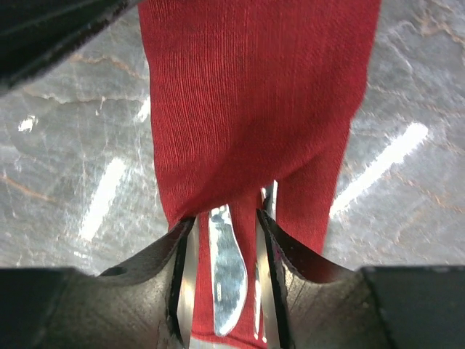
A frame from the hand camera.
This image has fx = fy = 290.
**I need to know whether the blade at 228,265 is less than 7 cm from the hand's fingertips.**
yes

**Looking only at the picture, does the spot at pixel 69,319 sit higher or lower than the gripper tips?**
lower

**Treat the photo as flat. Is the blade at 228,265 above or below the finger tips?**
below

